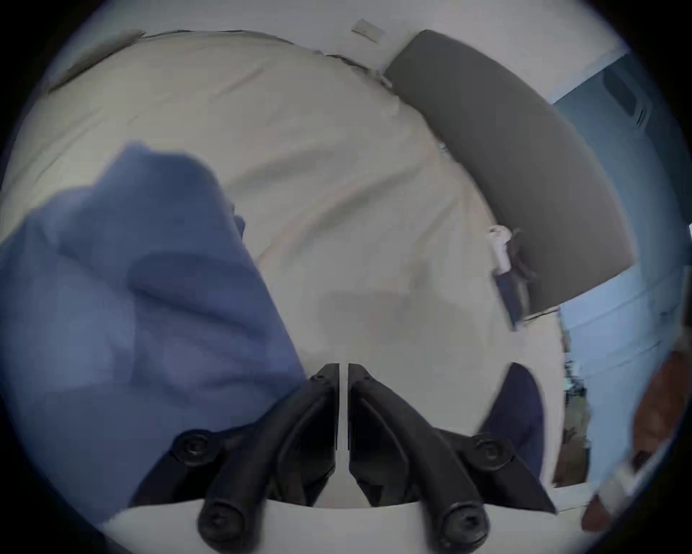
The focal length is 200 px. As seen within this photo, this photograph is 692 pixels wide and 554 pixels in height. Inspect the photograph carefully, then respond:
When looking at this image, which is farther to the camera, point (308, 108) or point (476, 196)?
point (476, 196)

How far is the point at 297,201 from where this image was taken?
15.9cm

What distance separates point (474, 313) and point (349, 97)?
491mm

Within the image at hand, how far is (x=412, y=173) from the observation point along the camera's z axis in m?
0.31

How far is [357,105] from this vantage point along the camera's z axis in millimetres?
328

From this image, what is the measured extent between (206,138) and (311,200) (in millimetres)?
115

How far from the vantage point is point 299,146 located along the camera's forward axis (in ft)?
0.59

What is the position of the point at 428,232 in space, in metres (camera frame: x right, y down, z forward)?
(0.113, -0.062, 0.265)

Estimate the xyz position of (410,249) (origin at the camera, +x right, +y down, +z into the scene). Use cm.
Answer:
(7.4, -3.3, 22.8)

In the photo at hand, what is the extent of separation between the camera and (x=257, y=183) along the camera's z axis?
0.14 meters

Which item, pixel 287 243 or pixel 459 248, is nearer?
pixel 287 243

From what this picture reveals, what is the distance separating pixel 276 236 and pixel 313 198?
53 millimetres

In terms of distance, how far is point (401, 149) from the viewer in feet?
1.09

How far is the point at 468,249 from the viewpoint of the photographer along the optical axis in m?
0.34

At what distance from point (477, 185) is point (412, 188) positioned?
1.835ft

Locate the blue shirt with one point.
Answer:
[141,299]

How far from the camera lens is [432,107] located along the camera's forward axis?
2.180 ft
